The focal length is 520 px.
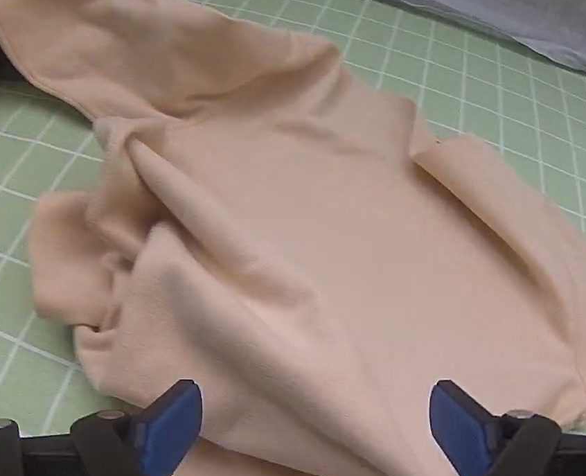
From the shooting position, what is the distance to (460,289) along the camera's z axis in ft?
1.01

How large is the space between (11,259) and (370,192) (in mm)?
239

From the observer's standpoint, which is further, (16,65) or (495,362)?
(16,65)

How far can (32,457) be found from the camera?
8.2 cm

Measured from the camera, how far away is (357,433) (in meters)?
0.18

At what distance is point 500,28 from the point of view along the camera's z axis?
0.52m

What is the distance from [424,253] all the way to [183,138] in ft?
0.60

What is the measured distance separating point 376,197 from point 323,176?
3.8 cm

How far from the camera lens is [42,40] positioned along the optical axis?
1.139 feet

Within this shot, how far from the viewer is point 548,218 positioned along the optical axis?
0.34 meters

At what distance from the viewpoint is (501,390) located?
25.9 centimetres

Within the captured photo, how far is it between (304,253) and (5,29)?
0.29 metres

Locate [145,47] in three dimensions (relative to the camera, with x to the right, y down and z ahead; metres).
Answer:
(-0.107, -0.139, 0.348)

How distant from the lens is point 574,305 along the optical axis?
11.94 inches

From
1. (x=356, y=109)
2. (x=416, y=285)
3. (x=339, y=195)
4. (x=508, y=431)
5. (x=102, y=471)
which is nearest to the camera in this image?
(x=102, y=471)

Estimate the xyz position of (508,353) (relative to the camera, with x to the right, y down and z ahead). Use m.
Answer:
(0.126, 0.067, 0.277)

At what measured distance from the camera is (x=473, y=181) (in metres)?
0.33

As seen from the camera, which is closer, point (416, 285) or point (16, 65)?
point (416, 285)

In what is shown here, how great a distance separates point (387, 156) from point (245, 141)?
0.332ft

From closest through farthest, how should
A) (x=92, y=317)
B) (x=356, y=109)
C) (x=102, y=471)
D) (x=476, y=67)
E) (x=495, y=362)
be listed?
1. (x=102, y=471)
2. (x=92, y=317)
3. (x=495, y=362)
4. (x=356, y=109)
5. (x=476, y=67)

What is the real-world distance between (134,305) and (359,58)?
33.7cm

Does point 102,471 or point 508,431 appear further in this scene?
point 508,431

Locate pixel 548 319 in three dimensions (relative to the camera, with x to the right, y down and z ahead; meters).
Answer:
(0.166, 0.052, 0.303)
